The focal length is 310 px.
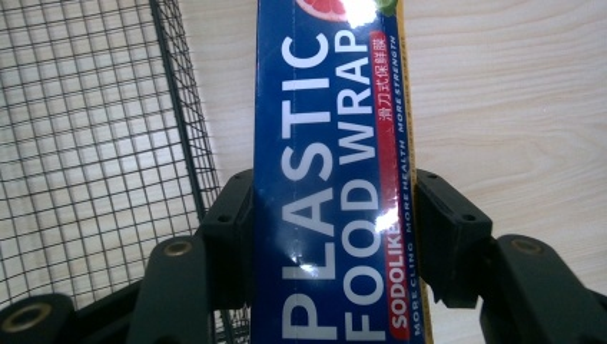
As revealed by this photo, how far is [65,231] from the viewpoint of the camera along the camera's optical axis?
226 millimetres

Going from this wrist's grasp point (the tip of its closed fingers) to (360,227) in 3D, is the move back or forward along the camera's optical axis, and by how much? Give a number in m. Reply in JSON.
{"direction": "back", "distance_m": 0.036}

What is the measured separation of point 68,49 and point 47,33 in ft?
0.056

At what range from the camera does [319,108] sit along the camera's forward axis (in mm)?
85

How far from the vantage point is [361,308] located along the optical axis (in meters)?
0.072

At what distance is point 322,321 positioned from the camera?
72 millimetres

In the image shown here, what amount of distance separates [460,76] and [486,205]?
0.352 feet

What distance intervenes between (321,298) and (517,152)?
255 millimetres

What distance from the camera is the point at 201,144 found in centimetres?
23.4

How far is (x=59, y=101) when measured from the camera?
0.225 m

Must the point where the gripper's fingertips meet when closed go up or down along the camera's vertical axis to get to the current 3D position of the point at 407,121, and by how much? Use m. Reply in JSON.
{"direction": "up", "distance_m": 0.022}

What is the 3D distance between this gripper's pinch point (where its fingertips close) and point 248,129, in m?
0.138

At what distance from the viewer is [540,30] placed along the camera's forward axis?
25.7 cm

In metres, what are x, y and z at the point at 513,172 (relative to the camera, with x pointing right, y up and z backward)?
(0.173, 0.000, -0.255)

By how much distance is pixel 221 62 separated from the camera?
0.233 meters

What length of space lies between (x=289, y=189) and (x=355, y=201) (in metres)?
0.017

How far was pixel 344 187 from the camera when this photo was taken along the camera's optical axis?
0.080 metres

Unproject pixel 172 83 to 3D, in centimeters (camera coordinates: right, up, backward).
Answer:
(-6.7, 4.5, -15.8)

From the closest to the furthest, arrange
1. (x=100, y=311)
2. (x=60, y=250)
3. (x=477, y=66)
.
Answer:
(x=100, y=311) < (x=60, y=250) < (x=477, y=66)

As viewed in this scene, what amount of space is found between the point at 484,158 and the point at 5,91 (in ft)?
1.201

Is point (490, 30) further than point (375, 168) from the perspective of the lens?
Yes

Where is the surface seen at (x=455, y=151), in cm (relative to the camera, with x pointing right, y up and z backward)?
(12.3, 1.7, -25.0)

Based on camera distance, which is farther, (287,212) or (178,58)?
(178,58)

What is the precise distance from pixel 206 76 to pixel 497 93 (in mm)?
233

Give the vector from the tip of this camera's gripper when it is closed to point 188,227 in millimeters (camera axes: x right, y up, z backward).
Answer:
(-97, -34, -122)

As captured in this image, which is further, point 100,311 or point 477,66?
point 477,66

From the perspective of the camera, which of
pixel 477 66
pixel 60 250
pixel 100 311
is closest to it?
pixel 100 311
